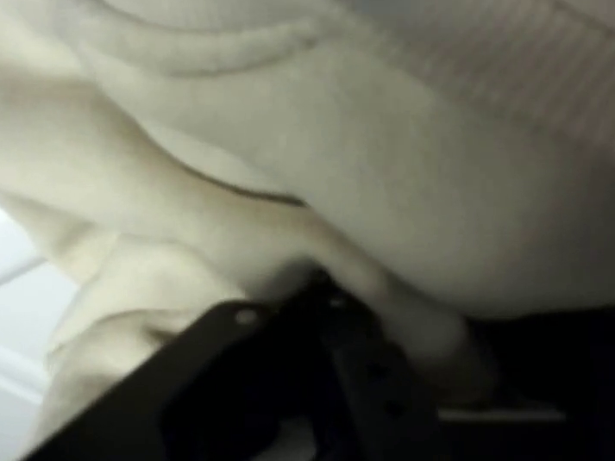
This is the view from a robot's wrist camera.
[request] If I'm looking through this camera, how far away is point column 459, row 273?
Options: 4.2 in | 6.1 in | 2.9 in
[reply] 4.2 in
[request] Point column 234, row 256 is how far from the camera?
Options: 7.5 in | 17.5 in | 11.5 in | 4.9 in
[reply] 4.9 in
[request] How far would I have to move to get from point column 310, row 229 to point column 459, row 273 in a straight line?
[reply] 1.1 in
